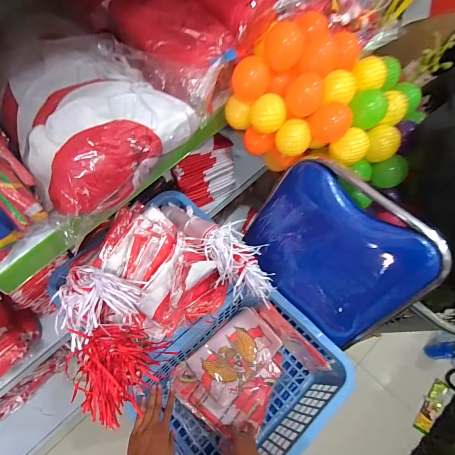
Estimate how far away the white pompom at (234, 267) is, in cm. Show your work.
Opposite edges: (215, 225), (265, 302)
True size ≈ 20.7 cm
Size in the image = sqrt((265 - 215)^2 + (302 - 225)^2) = 92 px
Focal length ≈ 280 px
Distance = focal length * true size / size in the image = 280 * 20.7 / 92 = 63.0 cm
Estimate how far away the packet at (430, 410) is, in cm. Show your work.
Opposite edges: (445, 382), (417, 430)
True size ≈ 20.5 cm
Size in the image = sqrt((445 - 417)^2 + (430 - 382)^2) = 56 px
Distance = focal length * true size / size in the image = 280 * 20.5 / 56 = 102.5 cm
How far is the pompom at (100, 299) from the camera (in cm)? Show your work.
Opposite edges: (60, 328), (138, 285)
True size ≈ 16.5 cm
Size in the image = sqrt((138 - 60)^2 + (328 - 285)^2) = 89 px
Distance = focal length * true size / size in the image = 280 * 16.5 / 89 = 51.9 cm
